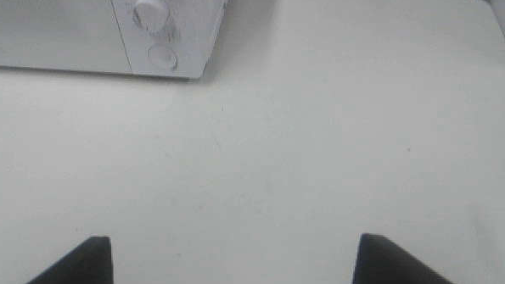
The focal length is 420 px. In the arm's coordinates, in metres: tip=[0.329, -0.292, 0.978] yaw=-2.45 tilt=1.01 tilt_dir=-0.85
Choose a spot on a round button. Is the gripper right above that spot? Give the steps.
Round button: pixel (151, 10)
Where the gripper would land: below the picture
Offset right in the picture ~ -0.088 m
Offset up in the picture ~ 0.350 m
Picture right, in the arm's axes = (cos(yaw), sin(yaw)) = (cos(-2.45), sin(-2.45)) = (-0.770, -0.638)
Picture up, in the arm's axes = (-sin(yaw), cos(yaw)) = (0.638, -0.770)
Move = offset right * picture right + offset up * picture up = -0.088 * (-0.770, -0.638) + 0.350 * (0.638, -0.770) = (0.291, -0.213) m
Goal = tip + move = (0.329, -0.292) + (0.291, -0.213) = (0.620, -0.505) m
Length of the move = sqrt(0.291**2 + (-0.213)**2) = 0.361 m
Lined up (within 0.02 m)? 0.361 >= 0.02, so no
